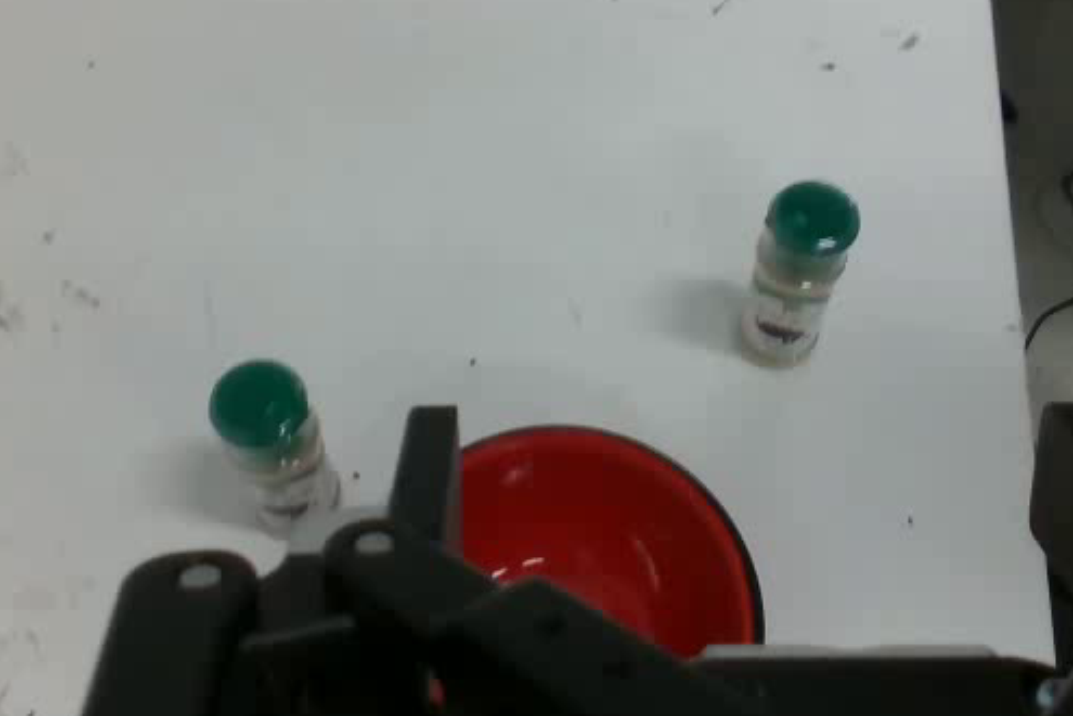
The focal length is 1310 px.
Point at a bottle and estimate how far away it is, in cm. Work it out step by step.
Location: (809, 233)
Endpoints: (757, 257), (834, 286)
Size in the image = √((834 - 757)² + (286 - 257)²) = 82 px
Physical size ≈ 3.4 cm
Depth = focal length · physical size / size in the image = 1310 · 3.4 / 82 = 54.3 cm
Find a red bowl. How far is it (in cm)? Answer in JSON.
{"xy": [584, 508], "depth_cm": 54.7}
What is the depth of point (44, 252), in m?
0.657
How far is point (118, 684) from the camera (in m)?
0.112
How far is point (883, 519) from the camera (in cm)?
57.3
